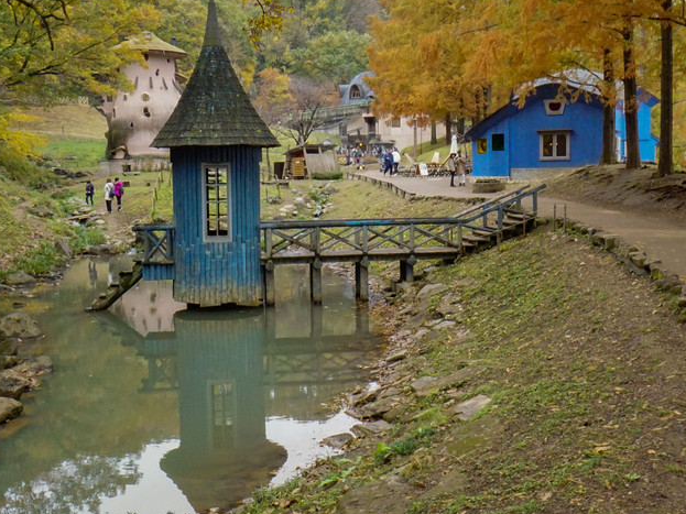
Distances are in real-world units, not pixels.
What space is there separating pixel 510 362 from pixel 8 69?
77.5ft

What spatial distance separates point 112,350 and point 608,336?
10.4 meters

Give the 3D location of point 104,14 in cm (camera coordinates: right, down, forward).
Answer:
(-952, -966, 3049)

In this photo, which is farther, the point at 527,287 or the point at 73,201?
the point at 73,201

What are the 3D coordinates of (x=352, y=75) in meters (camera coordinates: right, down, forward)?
(1.01, -18.36, 76.90)

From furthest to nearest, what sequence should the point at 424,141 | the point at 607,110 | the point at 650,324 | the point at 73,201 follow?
the point at 424,141
the point at 73,201
the point at 607,110
the point at 650,324

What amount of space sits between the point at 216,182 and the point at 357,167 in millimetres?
34327

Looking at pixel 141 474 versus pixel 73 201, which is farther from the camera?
pixel 73 201

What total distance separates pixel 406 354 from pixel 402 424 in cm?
379

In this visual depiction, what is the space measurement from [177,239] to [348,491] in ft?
38.2

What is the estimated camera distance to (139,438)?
11.1 meters

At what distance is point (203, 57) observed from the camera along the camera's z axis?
18088mm

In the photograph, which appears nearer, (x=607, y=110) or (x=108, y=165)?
(x=607, y=110)

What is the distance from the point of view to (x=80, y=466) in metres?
10.1

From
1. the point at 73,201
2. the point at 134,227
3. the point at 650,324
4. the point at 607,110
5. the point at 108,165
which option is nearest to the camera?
the point at 650,324

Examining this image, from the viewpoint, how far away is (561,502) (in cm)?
575

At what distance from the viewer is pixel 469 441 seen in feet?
25.6

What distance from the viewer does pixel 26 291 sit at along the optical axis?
67.8 feet

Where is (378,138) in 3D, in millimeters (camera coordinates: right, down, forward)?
(2937, -9891, 63335)

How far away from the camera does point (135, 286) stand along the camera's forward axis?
2336 cm

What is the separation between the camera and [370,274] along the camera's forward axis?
911 inches

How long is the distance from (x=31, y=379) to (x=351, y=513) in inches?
335

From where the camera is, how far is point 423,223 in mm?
19387
